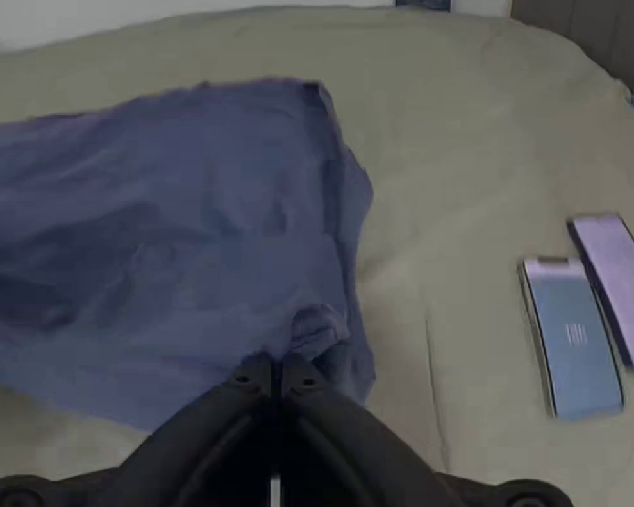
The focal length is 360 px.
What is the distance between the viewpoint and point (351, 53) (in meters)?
0.57

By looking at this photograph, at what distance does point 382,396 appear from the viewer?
0.744ft

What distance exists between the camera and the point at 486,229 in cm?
31.3

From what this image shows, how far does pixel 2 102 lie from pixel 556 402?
0.95m

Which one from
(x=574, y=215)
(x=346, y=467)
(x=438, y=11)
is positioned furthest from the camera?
(x=438, y=11)

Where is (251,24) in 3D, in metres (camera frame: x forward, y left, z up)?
(0.719, 0.145, 0.526)

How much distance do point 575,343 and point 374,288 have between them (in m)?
0.17

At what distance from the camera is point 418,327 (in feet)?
0.84

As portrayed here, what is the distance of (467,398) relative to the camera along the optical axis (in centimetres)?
22.4

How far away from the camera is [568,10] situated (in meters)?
0.57

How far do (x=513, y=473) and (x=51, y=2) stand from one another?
1520mm

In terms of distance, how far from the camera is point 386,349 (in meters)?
0.25

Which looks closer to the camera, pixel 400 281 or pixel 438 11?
pixel 400 281

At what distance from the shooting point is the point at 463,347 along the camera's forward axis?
247 millimetres

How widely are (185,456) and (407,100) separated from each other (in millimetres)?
478

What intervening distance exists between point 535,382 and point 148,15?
49.78 inches

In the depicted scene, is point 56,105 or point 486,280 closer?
point 486,280

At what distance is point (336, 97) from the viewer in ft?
1.50

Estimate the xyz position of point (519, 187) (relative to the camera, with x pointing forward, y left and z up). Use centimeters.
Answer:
(34.2, -21.4, 6.2)

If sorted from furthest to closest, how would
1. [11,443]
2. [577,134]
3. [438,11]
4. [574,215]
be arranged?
[438,11] > [577,134] > [574,215] > [11,443]

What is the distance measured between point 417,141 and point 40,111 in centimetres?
60.1

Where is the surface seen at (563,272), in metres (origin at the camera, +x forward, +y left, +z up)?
(0.279, -0.219, -0.023)

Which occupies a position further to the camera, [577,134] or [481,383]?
[577,134]
